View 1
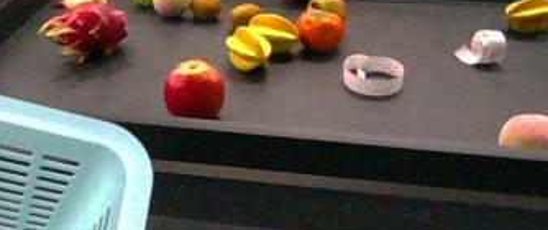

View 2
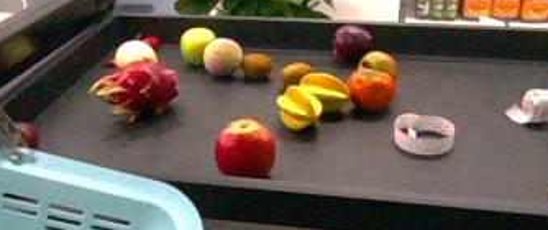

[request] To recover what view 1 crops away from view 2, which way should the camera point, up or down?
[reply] up
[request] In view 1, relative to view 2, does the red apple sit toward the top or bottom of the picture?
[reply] top
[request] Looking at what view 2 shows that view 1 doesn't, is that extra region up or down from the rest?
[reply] up
